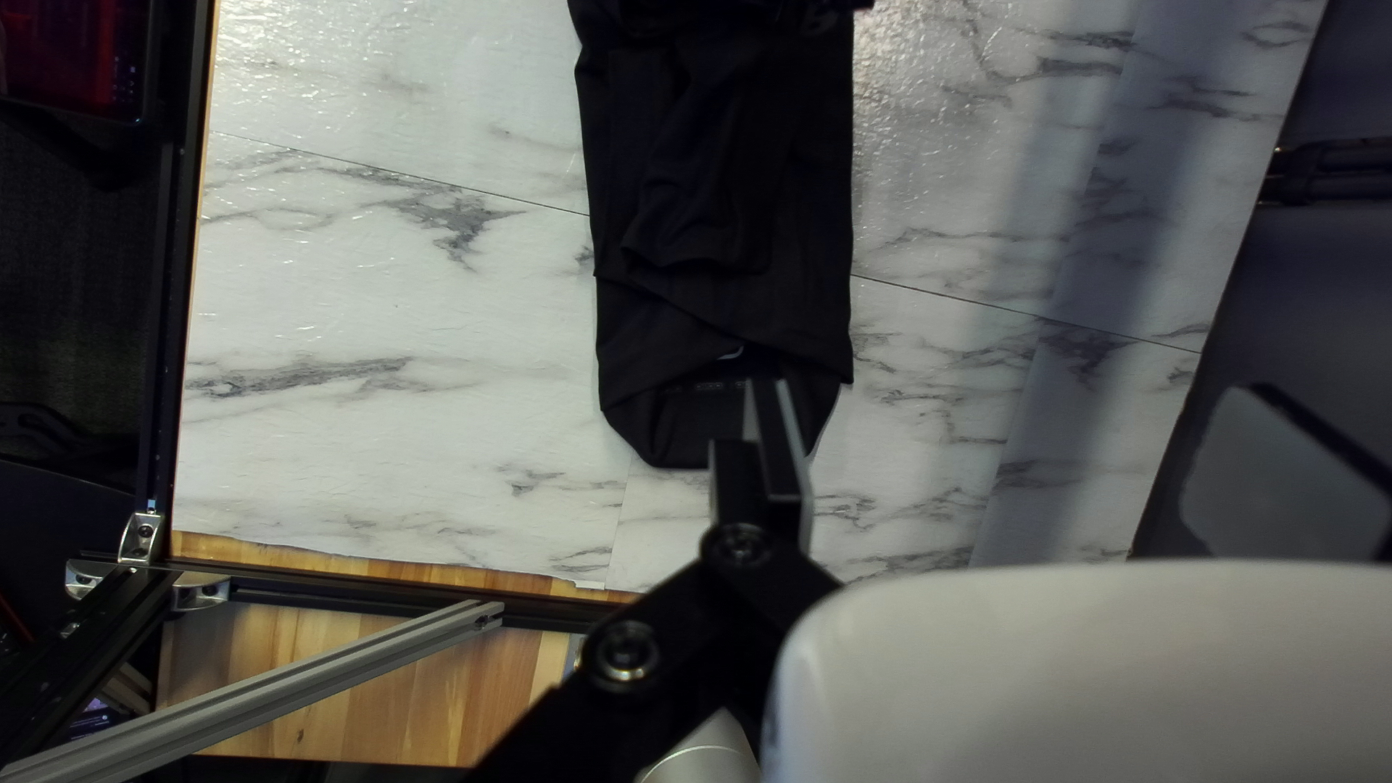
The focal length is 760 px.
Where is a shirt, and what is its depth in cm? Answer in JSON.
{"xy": [712, 217], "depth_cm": 49.9}
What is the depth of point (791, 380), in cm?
56.1
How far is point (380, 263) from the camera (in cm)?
51.2
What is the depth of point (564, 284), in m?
0.537
